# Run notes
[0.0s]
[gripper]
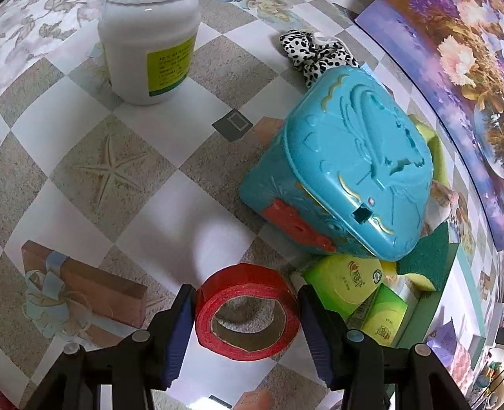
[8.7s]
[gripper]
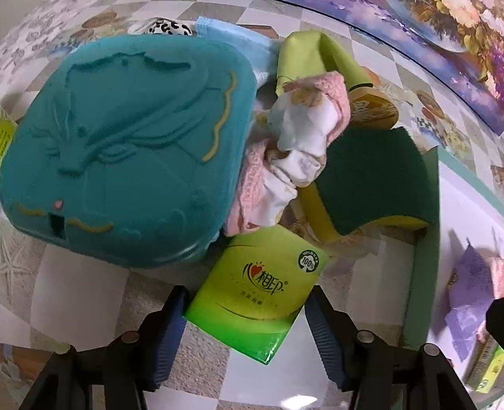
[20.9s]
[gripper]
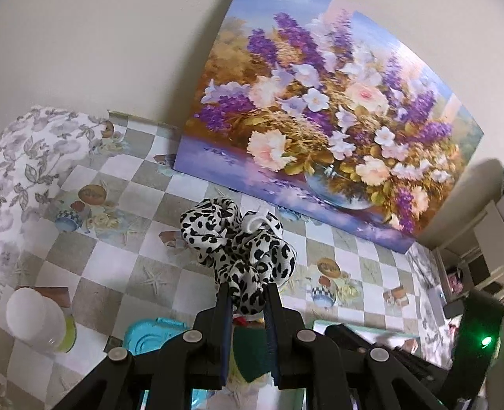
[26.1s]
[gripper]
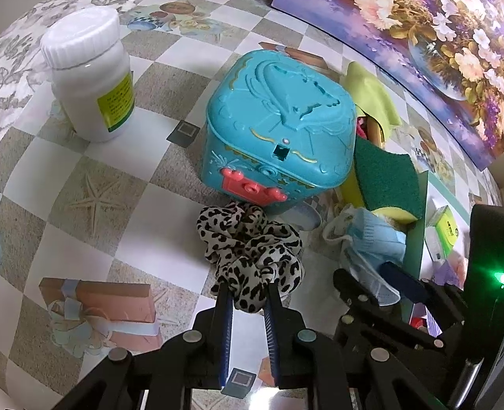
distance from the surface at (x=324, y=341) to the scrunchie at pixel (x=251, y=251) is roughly 6.9cm
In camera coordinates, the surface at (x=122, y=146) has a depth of 17.3cm.
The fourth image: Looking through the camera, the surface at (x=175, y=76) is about 20.8cm away.
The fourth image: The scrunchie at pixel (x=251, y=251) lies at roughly 13.2cm from the camera.
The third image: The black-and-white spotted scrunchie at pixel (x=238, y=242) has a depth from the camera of 14.4cm.
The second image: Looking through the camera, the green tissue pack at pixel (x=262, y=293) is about 10.5cm away.
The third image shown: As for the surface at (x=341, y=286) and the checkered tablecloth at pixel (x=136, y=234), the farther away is the surface at (x=341, y=286).
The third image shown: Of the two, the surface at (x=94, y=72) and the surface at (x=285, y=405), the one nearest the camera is the surface at (x=285, y=405).
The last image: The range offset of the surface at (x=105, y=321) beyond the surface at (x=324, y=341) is 5.9cm.
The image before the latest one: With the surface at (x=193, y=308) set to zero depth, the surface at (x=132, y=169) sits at 10.6cm.
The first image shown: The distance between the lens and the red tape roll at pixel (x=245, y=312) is 14.4cm.
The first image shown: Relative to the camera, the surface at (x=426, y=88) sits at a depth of 28.5cm.
